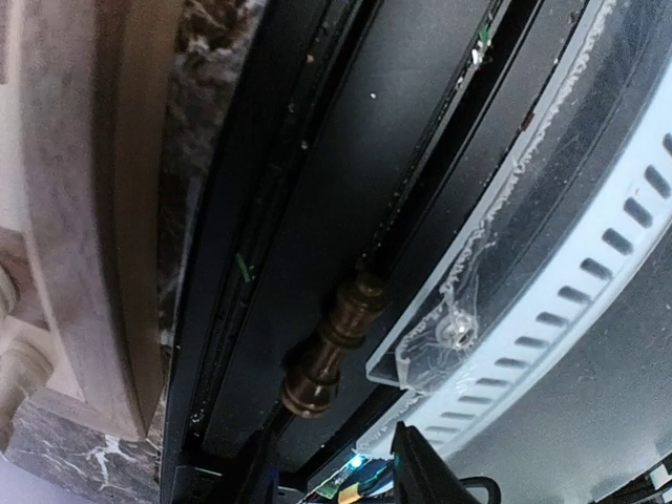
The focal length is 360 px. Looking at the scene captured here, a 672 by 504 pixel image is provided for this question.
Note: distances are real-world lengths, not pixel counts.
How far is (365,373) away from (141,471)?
0.18m

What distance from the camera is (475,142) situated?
0.07 metres

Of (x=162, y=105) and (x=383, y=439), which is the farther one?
(x=383, y=439)

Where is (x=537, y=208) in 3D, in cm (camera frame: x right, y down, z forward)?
(5.0, -1.1, 7.5)

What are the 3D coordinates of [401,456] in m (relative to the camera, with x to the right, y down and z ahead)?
(0.020, 0.053, 0.084)

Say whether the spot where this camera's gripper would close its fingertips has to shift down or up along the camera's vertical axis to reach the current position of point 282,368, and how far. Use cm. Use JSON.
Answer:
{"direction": "up", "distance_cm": 1.7}

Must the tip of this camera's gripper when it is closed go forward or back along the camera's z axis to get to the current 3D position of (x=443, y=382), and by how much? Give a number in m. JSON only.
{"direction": "forward", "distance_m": 0.019}

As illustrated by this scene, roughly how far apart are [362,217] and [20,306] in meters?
0.09

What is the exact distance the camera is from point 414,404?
11.9cm

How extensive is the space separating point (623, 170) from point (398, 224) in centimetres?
6.2

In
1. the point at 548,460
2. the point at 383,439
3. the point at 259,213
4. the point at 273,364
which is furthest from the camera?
the point at 548,460

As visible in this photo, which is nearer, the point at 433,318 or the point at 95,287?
the point at 95,287

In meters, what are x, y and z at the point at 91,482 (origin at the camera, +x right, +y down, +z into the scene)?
(-0.196, 0.191, 0.213)

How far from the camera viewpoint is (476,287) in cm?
8.8

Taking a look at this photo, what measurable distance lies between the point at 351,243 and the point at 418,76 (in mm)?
41

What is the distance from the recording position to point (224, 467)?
6.01 inches

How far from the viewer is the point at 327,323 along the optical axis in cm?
9.5

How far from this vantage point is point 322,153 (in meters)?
0.07

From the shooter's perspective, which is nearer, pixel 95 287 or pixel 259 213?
pixel 95 287

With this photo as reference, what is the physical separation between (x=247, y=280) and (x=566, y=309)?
0.10 metres

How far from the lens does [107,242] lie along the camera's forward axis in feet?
0.19

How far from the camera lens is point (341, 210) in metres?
0.08

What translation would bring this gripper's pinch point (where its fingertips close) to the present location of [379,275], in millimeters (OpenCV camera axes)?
(11, -48, -1)

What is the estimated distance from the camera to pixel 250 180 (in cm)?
7.6

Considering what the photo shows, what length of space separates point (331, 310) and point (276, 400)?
0.05 meters

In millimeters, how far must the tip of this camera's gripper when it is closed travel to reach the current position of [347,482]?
118

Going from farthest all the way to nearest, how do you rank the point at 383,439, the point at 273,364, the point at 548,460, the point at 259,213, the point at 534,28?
the point at 548,460 → the point at 383,439 → the point at 273,364 → the point at 259,213 → the point at 534,28
